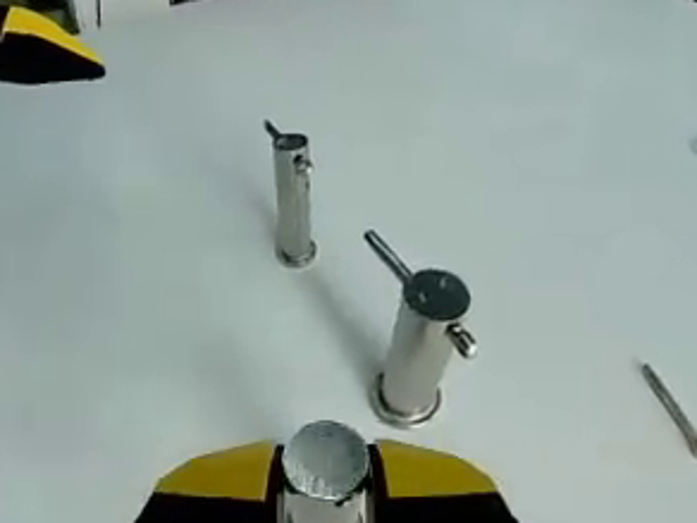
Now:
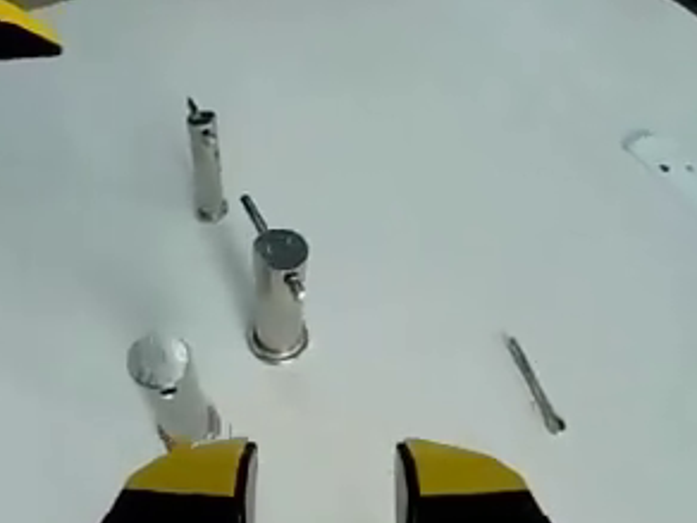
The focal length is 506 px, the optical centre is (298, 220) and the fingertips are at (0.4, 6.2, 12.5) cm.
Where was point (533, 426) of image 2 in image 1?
[677, 453]
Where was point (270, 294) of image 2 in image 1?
[420, 351]
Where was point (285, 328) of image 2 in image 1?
[423, 388]
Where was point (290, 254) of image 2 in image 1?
[446, 300]
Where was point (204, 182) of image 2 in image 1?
[290, 219]
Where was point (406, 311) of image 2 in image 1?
[536, 349]
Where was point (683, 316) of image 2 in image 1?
out of view
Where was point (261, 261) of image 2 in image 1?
[409, 311]
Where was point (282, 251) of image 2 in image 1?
[438, 298]
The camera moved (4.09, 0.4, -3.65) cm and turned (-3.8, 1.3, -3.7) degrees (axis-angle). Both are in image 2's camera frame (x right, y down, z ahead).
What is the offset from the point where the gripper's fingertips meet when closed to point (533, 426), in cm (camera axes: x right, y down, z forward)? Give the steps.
Same point in image 1: (677, 453)
Lens distortion: too large to triangulate
Depth by eye ≈ 19.2 cm
Right of the camera ≈ 10.3 cm
Down from the camera ≈ 9.0 cm
From the fingertips = (right, down, depth) − fingertips = (10.3, 9.0, 19.2) − (0.4, 6.2, 12.5) = (9.9, 2.8, 6.7) cm
Would the fingertips close on that exact spot? no
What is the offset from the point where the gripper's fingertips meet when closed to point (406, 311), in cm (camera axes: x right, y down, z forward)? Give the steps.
Same point in image 1: (536, 349)
Lens distortion: too large to triangulate
Depth by eye ≈ 23.3 cm
Right of the camera ≈ 5.1 cm
Down from the camera ≈ 4.3 cm
From the fingertips = (right, down, depth) − fingertips = (5.1, 4.3, 23.3) − (0.4, 6.2, 12.5) = (4.7, -1.9, 10.8) cm
Would the fingertips close on that exact spot? no
